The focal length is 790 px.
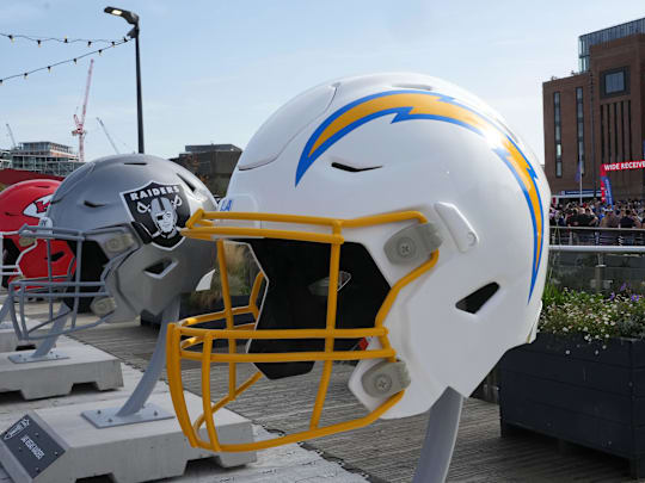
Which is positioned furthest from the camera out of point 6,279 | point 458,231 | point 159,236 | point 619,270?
point 6,279

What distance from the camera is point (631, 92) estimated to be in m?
78.7

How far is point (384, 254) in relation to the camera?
1963 mm

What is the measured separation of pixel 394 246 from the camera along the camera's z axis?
195 centimetres

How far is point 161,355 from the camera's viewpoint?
487 cm

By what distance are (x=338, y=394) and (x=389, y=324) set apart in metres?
4.80

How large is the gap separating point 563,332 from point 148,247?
2482 millimetres

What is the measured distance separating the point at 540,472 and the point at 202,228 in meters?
3.23

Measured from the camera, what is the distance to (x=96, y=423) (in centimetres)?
494

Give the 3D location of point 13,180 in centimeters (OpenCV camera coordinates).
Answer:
(-1355, -267, 3441)

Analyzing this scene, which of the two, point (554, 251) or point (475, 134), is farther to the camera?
point (554, 251)

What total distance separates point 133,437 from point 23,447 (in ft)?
2.53

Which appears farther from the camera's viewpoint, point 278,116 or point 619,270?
point 619,270

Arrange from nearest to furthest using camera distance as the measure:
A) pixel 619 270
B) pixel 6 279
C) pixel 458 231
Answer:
pixel 458 231, pixel 619 270, pixel 6 279

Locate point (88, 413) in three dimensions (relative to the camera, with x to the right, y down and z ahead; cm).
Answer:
(-154, 113, 516)

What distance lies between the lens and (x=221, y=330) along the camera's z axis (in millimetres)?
1897

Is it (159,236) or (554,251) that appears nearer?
(159,236)

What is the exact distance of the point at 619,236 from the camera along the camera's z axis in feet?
35.2

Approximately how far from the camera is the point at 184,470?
480 centimetres

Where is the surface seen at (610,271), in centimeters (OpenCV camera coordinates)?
(200, 21, 552)

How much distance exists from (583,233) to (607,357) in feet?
22.2

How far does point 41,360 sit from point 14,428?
7.40 feet

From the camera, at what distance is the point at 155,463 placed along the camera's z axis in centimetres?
467
